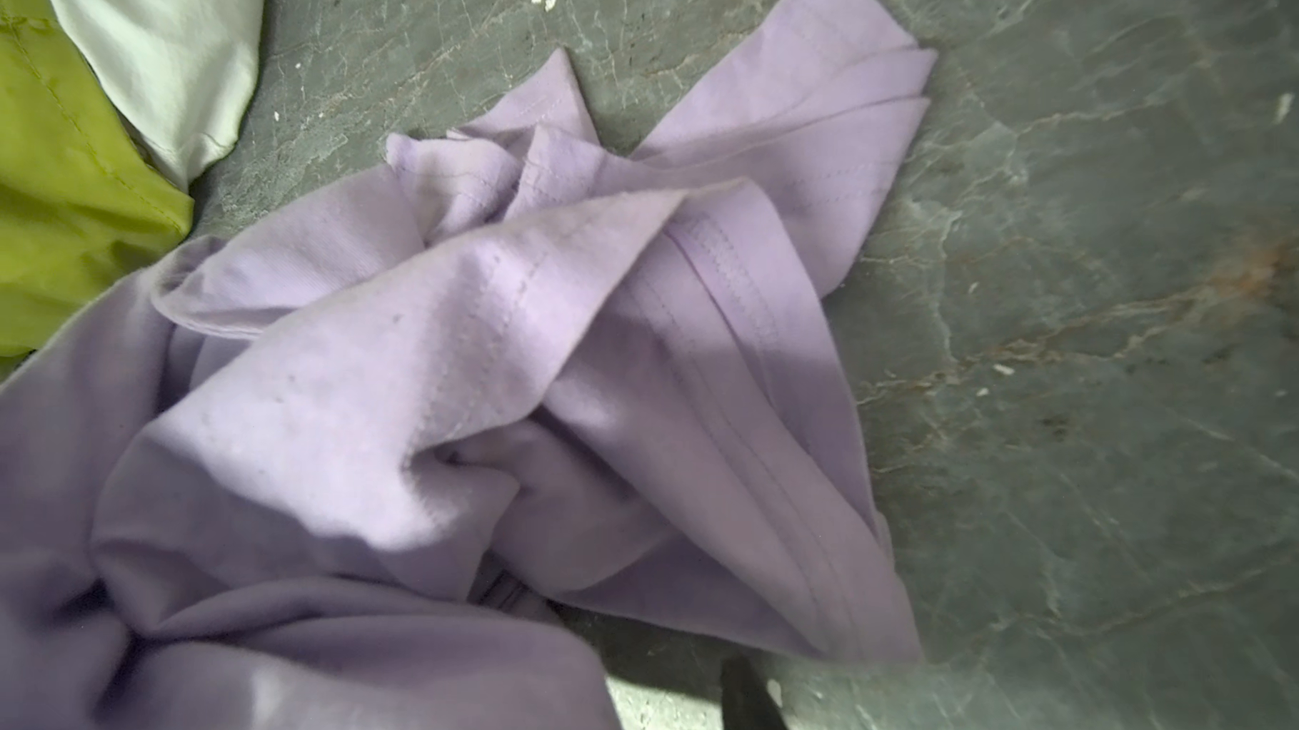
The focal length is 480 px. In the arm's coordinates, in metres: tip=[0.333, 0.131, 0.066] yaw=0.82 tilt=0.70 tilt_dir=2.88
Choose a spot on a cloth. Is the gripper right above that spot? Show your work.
Cloth: pixel (164, 33)
Going straight down, the gripper lands at: (712, 611)
Offset right in the image ~ -0.249 m
Offset up in the image ~ 0.229 m
Image right, in the arm's axes = (cos(yaw), sin(yaw)) = (cos(0.82), sin(0.82)) = (0.682, 0.731)
Image up, in the arm's axes = (-sin(yaw), cos(yaw)) = (-0.731, 0.682)
Move = offset right * image right + offset up * image up = -0.249 * (0.682, 0.731) + 0.229 * (-0.731, 0.682) = (-0.337, -0.026) m
New position = tip + move = (0.333, 0.131) + (-0.337, -0.026) = (-0.004, 0.105) m
Distance to move = sqrt((-0.337)**2 + (-0.026)**2) = 0.338 m
Lined up (within 0.02 m)? 0.338 >= 0.02, so no
